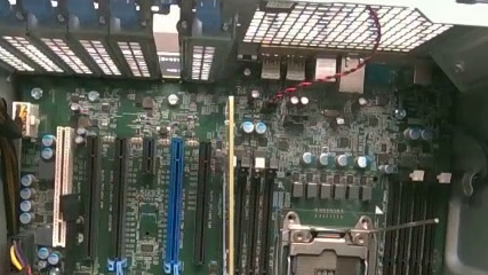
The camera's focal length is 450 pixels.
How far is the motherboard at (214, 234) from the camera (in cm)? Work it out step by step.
Actual size ≈ 31.6 cm
Edge pixels: (19, 240), (444, 227)
Size in the image = √((444 - 19)² + (240 - 227)²) = 425 px
Distance = focal length × actual size / size in the image = 450 × 31.6 / 425 = 33.5 cm
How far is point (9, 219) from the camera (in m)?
0.330
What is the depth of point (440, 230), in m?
0.343
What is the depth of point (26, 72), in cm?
32.1
